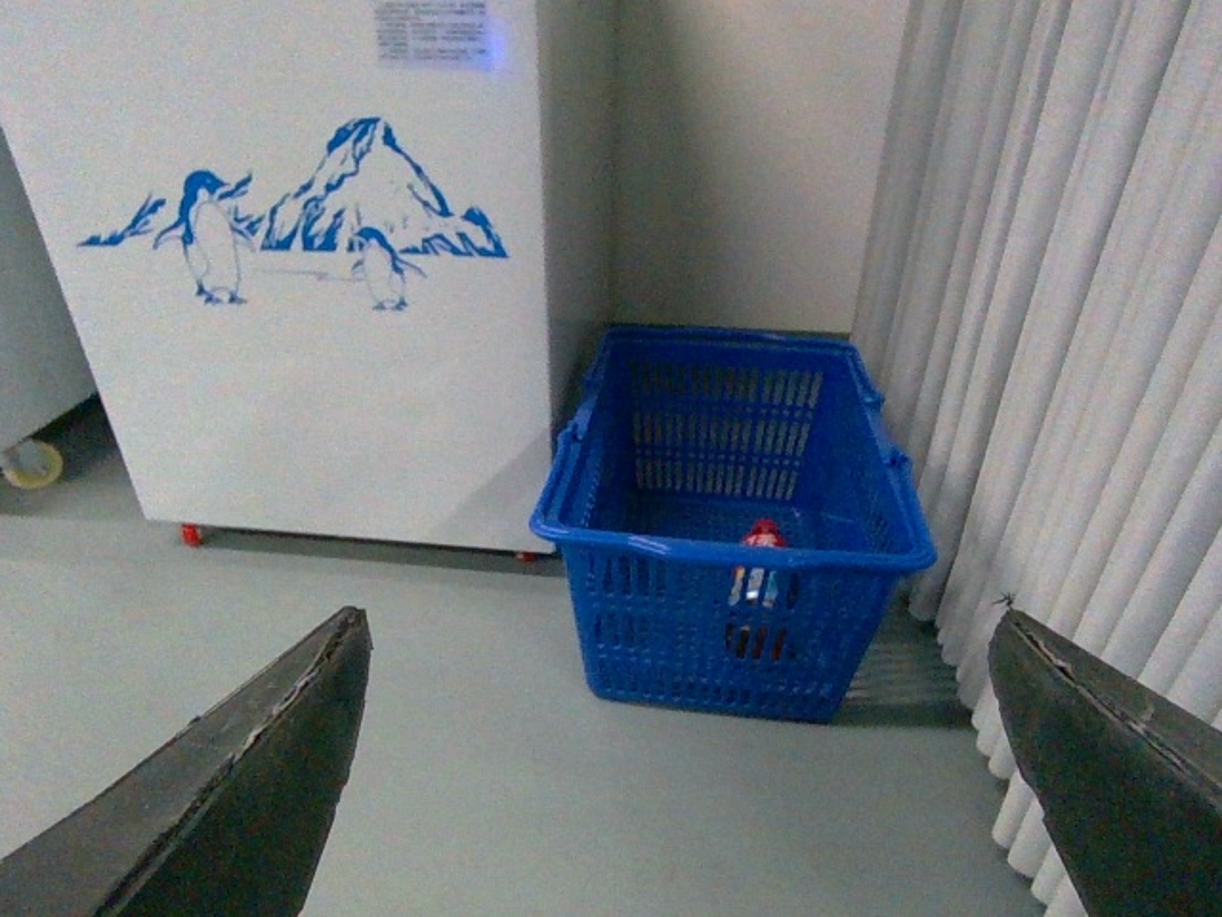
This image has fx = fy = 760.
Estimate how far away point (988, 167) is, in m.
0.685
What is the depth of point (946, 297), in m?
0.782
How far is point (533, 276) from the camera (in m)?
0.723
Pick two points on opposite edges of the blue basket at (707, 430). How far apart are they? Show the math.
Physical size ≈ 33.3 cm
Edges: (539, 500), (930, 542)
Apparent size = √((930 − 539)² + (542 − 500)²) = 393 px
